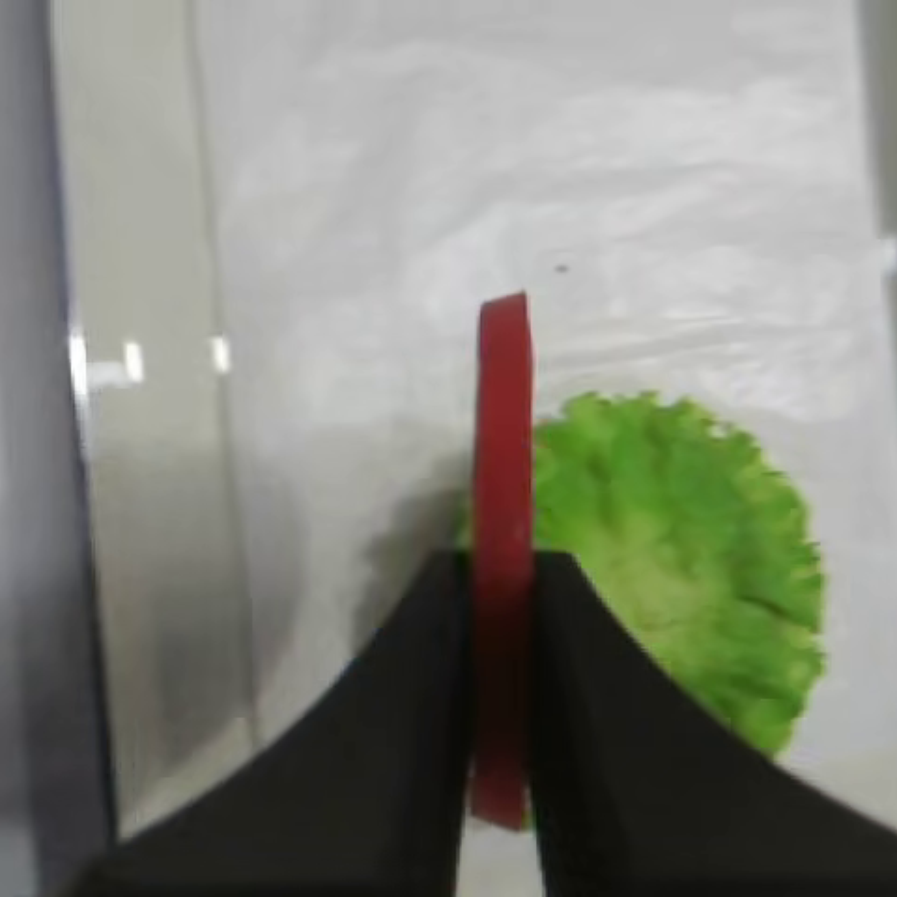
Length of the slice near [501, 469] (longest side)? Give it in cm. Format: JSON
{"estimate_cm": 6.9}

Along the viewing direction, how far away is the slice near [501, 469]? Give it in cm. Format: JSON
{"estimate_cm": 11.3}

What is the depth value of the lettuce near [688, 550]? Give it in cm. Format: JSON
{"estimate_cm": 24.8}

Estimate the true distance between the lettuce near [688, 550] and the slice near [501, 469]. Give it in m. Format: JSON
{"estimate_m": 0.148}

